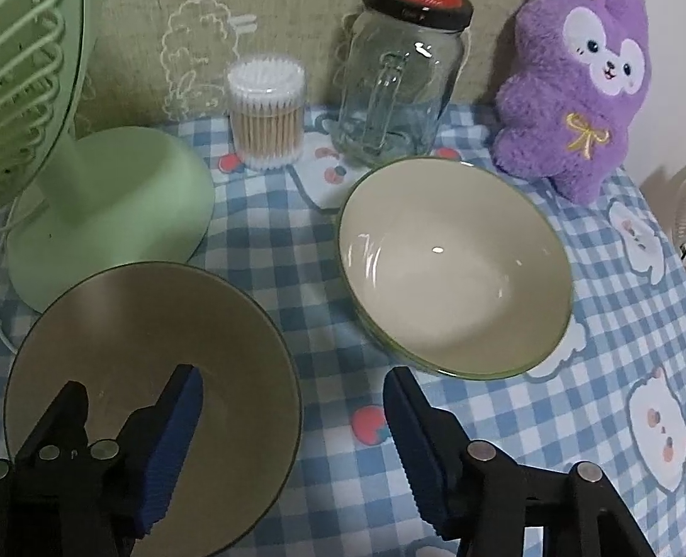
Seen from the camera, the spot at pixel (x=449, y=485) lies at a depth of 7.0 centimetres.
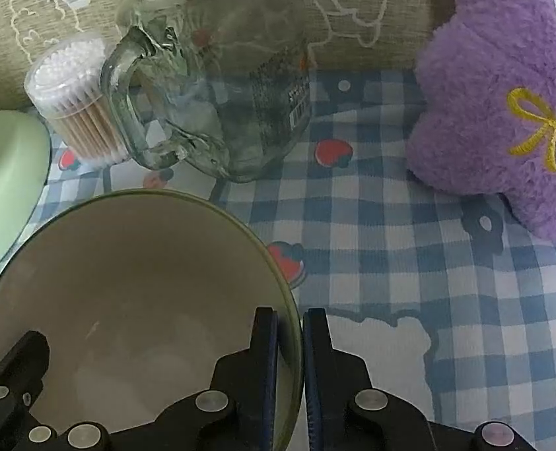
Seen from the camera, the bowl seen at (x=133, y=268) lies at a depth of 15.8 centimetres.
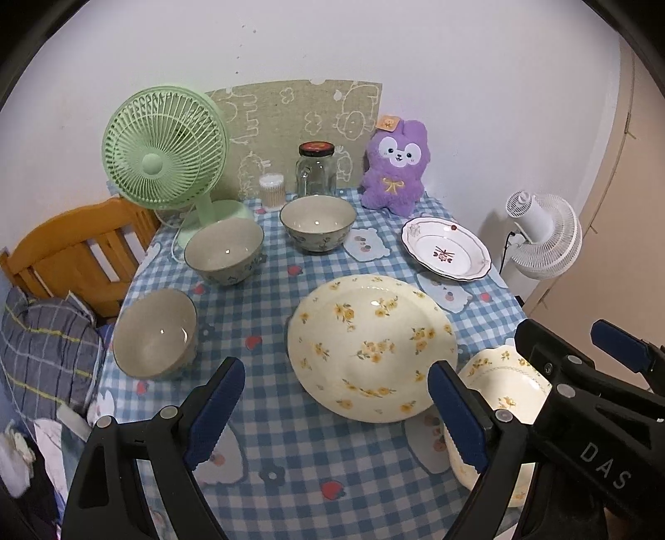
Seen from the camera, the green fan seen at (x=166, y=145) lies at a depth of 24.4 centimetres.
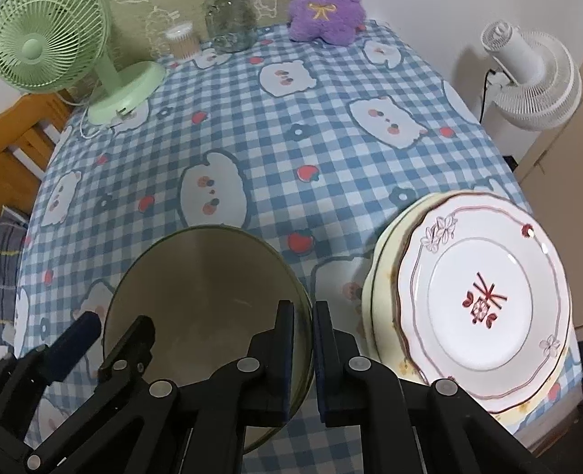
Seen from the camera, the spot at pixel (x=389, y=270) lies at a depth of 19.3 centimetres.
